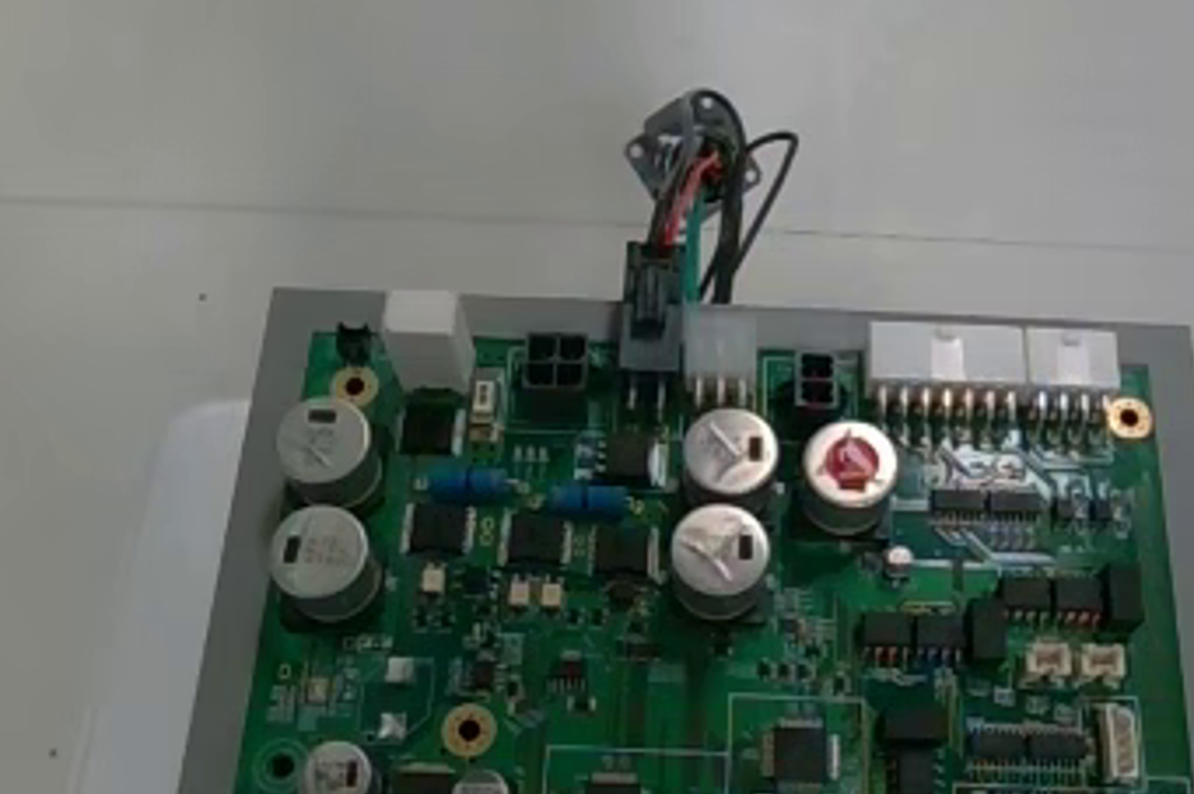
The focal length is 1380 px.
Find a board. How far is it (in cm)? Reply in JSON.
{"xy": [964, 785], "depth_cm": 24.6}
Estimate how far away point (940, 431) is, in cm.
27.2
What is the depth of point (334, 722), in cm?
25.1
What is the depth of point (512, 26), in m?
0.50
